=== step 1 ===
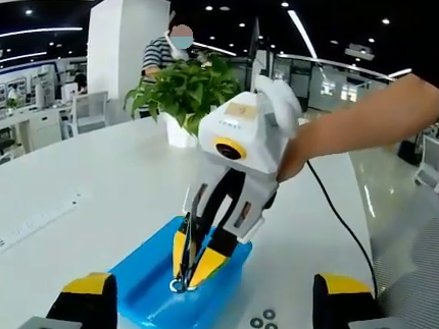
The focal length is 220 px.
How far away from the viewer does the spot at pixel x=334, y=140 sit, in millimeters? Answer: 234 millimetres.
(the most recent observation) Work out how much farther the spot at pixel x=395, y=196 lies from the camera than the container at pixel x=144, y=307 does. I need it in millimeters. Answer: 1971 millimetres.
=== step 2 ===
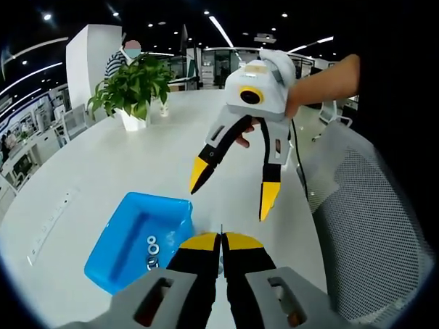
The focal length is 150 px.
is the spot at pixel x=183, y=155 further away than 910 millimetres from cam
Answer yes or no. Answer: No.
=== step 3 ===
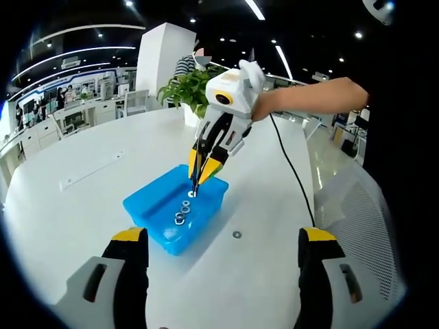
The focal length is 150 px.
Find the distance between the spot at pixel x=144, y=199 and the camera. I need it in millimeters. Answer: 238 millimetres.
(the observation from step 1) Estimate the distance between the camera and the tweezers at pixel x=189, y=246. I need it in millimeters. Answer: 198 millimetres.
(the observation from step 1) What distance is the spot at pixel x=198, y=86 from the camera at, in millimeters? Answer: 610 millimetres.
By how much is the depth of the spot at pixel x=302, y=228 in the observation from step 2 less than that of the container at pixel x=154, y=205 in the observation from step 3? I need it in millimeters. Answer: 36 millimetres.
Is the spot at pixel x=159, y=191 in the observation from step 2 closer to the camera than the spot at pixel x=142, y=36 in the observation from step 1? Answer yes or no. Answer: Yes.
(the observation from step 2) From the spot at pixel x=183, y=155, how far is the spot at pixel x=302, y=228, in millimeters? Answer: 348 millimetres.
